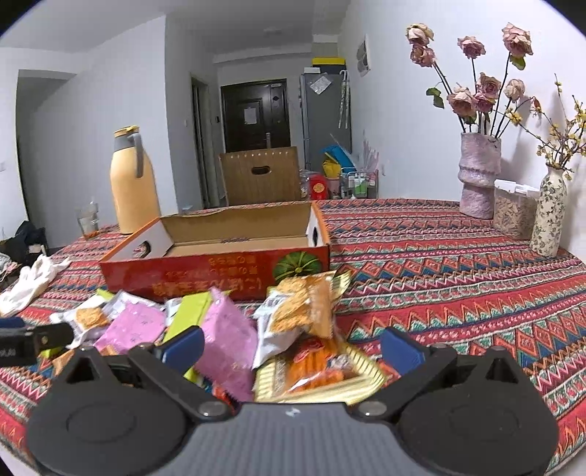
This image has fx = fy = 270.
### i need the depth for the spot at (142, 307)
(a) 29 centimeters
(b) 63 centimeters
(a)

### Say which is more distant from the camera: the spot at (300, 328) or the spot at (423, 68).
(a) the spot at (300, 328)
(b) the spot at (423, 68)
(b)

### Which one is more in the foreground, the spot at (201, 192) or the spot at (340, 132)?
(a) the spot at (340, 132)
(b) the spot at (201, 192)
(a)

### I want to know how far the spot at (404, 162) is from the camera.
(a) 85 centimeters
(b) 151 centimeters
(b)

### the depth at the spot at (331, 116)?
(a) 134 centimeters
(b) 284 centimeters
(b)

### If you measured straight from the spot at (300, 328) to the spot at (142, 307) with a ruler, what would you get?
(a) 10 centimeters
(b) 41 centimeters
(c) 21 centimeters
(c)

